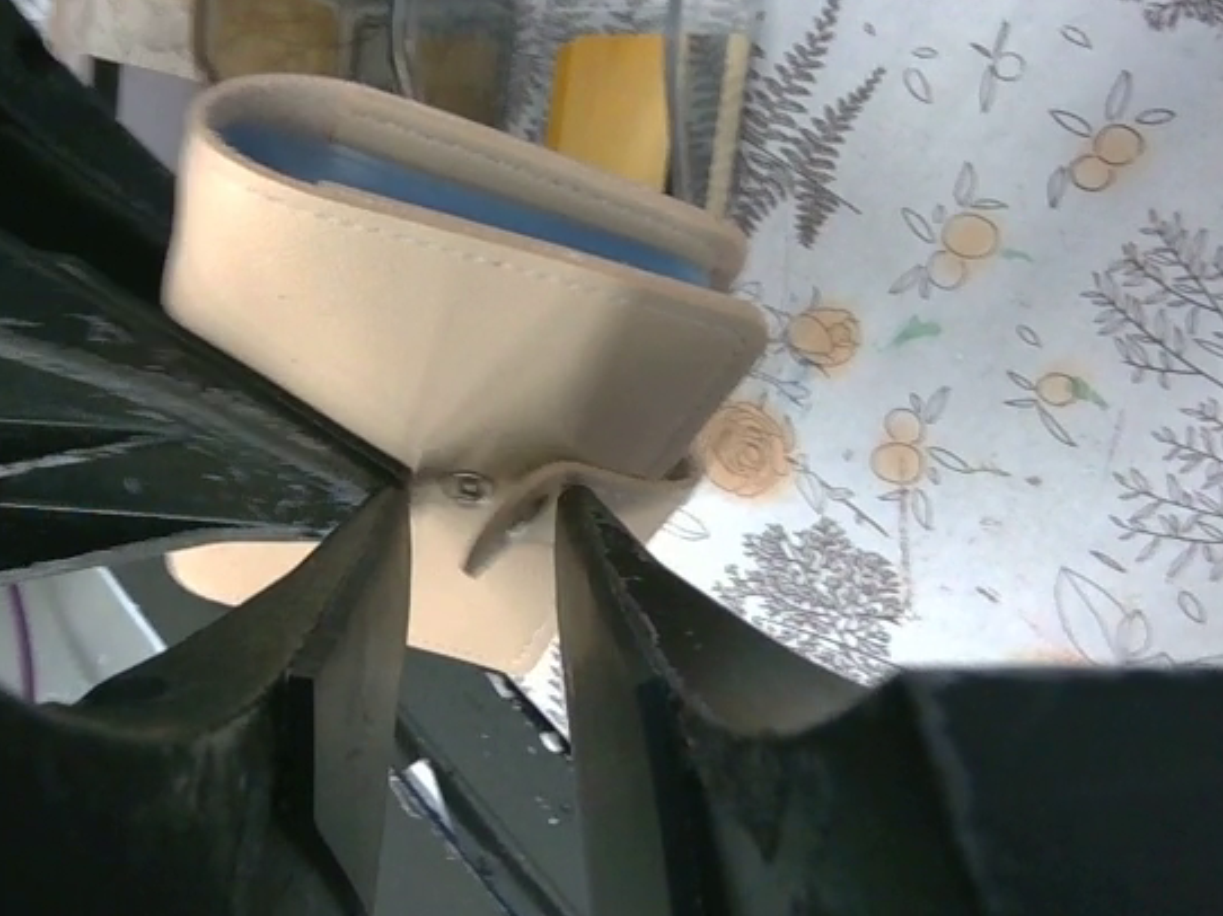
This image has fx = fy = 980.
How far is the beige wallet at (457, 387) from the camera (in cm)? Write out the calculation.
Real size ≈ 8.1 cm
Edge pixels: (166, 272), (694, 482)
Size in the image = √((694 - 166)² + (482 - 272)²) = 568 px
Depth = focal length × real size / size in the image = 980 × 8.1 / 568 = 14.0 cm
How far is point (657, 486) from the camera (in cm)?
14.4
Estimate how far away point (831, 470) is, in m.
0.268
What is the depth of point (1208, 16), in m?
0.215
